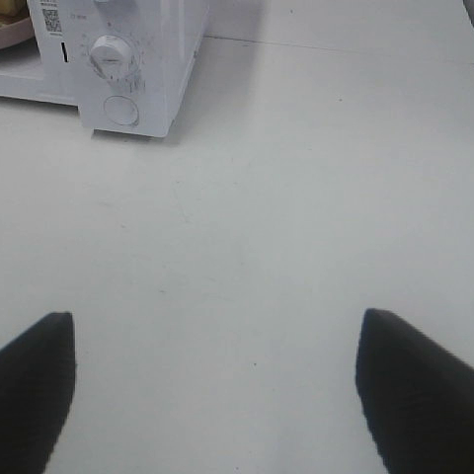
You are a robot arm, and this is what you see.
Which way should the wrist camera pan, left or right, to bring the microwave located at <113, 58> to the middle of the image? left
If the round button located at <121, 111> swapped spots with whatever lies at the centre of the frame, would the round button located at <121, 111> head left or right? right
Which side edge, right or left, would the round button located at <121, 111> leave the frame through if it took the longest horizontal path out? right
